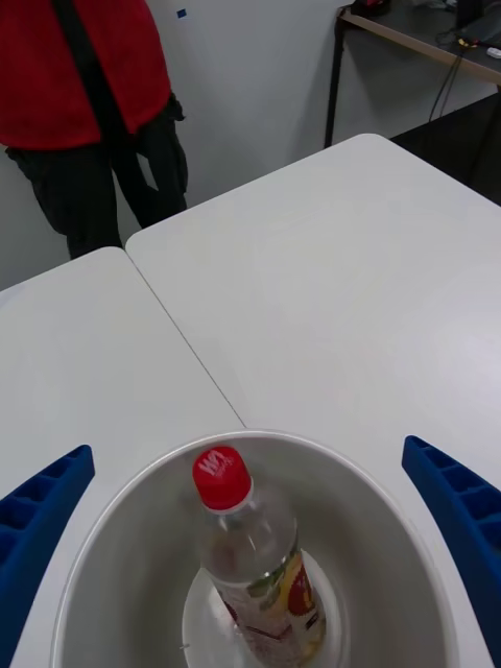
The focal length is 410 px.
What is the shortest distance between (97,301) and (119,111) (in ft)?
1.782

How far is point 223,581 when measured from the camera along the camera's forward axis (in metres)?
0.220

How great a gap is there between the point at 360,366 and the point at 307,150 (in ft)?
5.686

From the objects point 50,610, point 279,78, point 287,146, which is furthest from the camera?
point 287,146

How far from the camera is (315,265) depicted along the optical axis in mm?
668

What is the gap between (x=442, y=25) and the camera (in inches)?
56.41

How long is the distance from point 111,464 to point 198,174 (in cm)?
152.6

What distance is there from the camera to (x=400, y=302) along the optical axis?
61.4cm

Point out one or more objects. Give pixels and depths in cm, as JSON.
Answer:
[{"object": "plastic bottle", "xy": [256, 574], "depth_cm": 21.7}, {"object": "gray bin", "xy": [125, 522], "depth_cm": 26.6}]

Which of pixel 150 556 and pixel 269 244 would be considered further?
pixel 269 244

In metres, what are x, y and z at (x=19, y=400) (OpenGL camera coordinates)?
(-0.309, -0.086, -0.554)

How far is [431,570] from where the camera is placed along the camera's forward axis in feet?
0.728

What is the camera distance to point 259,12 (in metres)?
1.437

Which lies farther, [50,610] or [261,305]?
[261,305]

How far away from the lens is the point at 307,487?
1.017 feet

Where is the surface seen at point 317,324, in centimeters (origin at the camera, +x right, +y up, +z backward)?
(10.4, 1.9, -60.0)

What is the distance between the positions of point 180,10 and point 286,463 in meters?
1.548

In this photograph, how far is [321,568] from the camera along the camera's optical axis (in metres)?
0.377
